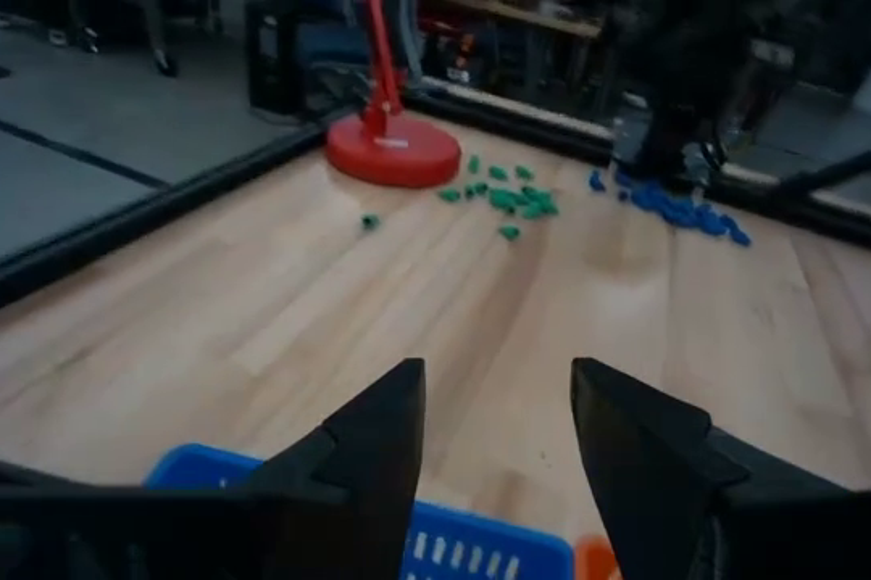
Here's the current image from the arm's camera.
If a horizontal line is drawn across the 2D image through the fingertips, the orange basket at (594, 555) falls below it.
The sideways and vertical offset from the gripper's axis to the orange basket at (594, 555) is 1.5 in to the right and 3.9 in down.
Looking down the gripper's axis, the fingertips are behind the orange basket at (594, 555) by 2.0 in.
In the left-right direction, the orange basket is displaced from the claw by 1.5 in to the right.
